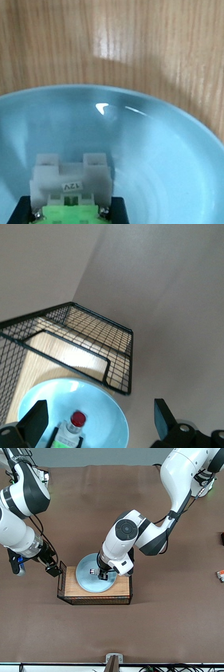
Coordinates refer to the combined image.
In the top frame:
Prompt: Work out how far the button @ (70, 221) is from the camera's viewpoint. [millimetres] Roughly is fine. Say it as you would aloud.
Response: One hundred thirty-four millimetres.

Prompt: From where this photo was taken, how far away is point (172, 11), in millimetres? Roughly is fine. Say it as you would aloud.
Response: One hundred thirty-seven millimetres.

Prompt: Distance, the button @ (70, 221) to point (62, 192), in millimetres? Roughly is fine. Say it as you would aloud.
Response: Thirteen millimetres.

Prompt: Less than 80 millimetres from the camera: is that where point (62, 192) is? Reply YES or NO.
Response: NO.

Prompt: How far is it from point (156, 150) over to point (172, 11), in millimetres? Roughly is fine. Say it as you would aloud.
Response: Sixty-eight millimetres.

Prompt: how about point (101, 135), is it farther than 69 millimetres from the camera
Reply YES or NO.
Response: YES.

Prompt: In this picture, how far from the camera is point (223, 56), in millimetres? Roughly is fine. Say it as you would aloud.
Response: One hundred fifty millimetres.

